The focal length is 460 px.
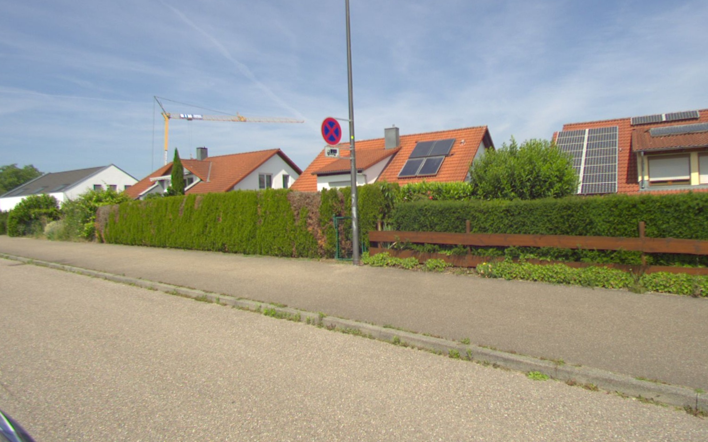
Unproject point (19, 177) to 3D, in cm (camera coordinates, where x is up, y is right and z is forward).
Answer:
(625, -4902, 7144)

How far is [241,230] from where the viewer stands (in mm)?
13498

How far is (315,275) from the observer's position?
9264 millimetres

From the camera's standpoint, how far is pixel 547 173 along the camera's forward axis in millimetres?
9390

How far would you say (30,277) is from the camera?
1225 centimetres

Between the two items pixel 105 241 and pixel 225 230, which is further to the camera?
pixel 105 241

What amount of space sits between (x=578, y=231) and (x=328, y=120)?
209 inches

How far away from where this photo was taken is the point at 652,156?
60.7ft

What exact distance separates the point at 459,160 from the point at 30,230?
27.2 m

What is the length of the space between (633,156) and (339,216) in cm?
1668

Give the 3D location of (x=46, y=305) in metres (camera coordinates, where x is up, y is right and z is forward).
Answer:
(-1.37, -5.13, 8.19)

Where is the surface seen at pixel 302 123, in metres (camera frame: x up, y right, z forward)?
(15.77, -8.53, 77.66)

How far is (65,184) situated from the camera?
1943 inches

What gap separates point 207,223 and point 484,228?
9.53 m

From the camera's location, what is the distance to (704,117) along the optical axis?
70.9ft

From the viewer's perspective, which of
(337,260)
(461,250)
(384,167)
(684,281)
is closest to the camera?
(684,281)

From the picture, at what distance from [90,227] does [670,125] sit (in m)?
28.4

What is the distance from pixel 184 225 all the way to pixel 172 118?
57.5m

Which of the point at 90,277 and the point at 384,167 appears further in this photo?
the point at 384,167

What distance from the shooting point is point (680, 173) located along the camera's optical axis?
1811 centimetres

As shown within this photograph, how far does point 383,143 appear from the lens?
103 ft

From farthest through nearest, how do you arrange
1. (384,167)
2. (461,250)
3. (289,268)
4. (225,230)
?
(384,167), (225,230), (289,268), (461,250)

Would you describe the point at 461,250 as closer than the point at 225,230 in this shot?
Yes
